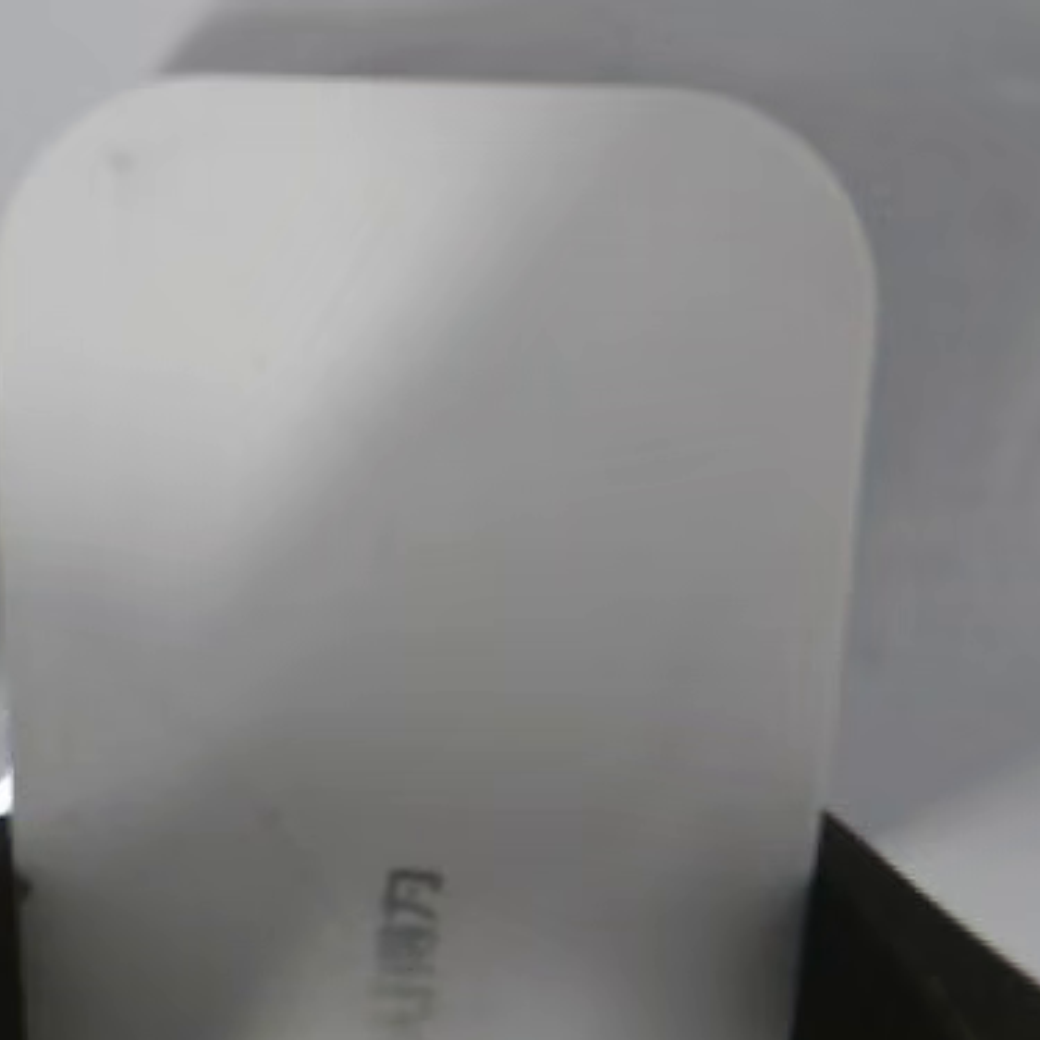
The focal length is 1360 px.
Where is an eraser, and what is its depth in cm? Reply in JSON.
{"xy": [420, 694], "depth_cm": 10.4}
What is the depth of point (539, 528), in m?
0.101
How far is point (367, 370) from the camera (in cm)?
9.9
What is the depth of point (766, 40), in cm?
11.9
